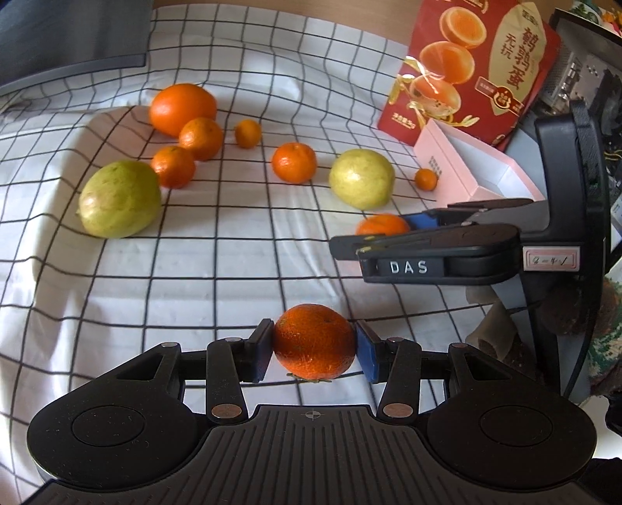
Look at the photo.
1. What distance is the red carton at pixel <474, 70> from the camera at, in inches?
About 13.1in.
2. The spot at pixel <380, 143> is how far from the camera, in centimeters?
The camera is 42.4cm from the spot at pixel <380, 143>.
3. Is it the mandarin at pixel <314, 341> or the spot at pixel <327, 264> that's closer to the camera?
The mandarin at pixel <314, 341>, it seems.
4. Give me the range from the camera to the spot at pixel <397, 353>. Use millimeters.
It's about 90mm away.
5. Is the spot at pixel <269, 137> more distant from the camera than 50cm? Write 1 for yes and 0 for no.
0
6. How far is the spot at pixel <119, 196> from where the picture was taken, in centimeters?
Close to 16.3cm.
